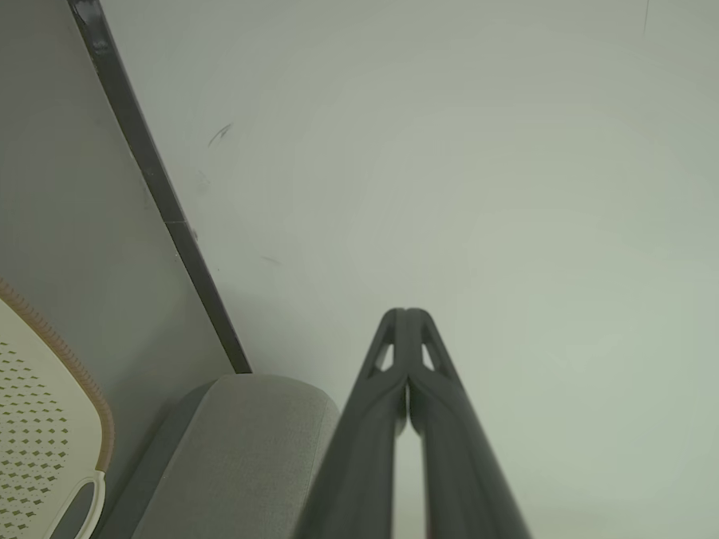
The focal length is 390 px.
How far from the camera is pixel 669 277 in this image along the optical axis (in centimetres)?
56.1

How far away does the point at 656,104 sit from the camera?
0.475 metres

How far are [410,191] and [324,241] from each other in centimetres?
16.3

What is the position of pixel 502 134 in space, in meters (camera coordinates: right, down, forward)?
(0.200, -0.190, 0.532)

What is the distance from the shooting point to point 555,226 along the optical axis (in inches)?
22.51

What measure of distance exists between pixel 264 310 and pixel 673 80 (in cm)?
72.2

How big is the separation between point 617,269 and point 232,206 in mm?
632

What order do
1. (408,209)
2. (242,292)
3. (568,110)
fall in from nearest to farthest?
(568,110), (408,209), (242,292)

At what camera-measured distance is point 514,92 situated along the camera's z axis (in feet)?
1.664

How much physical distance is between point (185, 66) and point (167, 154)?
0.133m

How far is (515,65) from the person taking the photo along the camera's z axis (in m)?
0.494

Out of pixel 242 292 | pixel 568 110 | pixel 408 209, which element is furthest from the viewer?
pixel 242 292

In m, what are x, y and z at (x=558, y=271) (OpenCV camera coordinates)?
(0.325, 0.002, 0.600)

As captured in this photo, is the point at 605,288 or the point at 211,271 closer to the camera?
the point at 605,288

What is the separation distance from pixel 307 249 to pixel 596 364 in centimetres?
56.4

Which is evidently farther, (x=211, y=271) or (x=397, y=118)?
(x=211, y=271)

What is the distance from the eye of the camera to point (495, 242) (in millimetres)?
603

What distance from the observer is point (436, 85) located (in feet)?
1.720

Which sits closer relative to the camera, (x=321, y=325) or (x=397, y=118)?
(x=397, y=118)

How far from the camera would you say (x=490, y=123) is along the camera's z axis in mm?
530

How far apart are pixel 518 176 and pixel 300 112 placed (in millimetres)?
327

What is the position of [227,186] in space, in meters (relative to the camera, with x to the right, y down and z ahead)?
(-0.206, -0.131, 0.653)

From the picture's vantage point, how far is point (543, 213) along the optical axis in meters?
0.568
